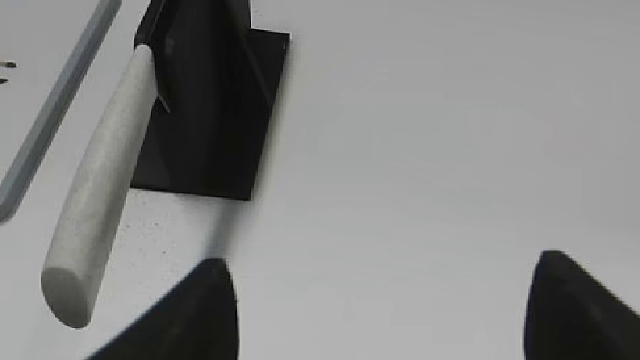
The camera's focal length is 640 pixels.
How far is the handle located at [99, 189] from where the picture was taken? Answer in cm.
26.6
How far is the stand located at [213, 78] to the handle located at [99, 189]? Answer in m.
0.149
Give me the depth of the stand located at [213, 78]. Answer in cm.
40.0
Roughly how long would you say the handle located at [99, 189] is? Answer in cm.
13.1
